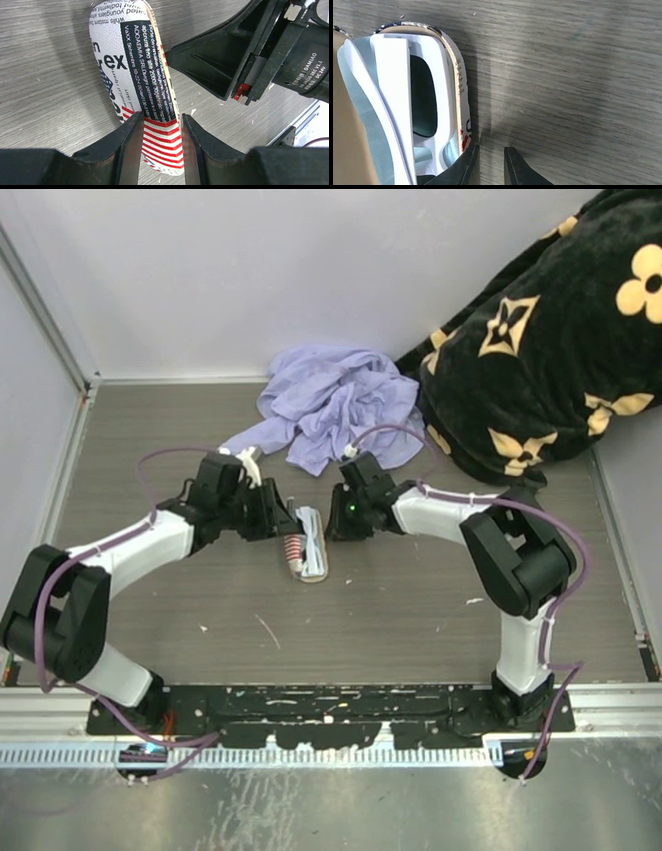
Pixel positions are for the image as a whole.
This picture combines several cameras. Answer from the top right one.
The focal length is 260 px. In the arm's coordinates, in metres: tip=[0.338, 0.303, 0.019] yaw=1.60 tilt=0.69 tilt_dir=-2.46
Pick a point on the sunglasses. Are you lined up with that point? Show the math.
Sunglasses: pixel (395, 91)
Spot straight below the gripper: (496, 148)
Gap right in the picture ≈ -0.033 m
Gap up in the picture ≈ 0.039 m
Picture right, in the arm's axes = (cos(yaw), sin(yaw)) = (cos(1.60), sin(1.60)) = (-0.029, 1.000)
Picture up, in the arm's axes = (-sin(yaw), cos(yaw)) = (-1.000, -0.029)
Move = gap right × picture right + gap up × picture up = -0.033 × (-0.029, 1.000) + 0.039 × (-1.000, -0.029) = (-0.038, -0.034) m
New position = tip + move = (0.338, 0.303) + (-0.038, -0.034) = (0.300, 0.269) m
Distance to move = √((-0.038)² + (-0.034)²) = 0.051 m
Lined up (within 0.02 m)? 0.051 ≥ 0.02, so no
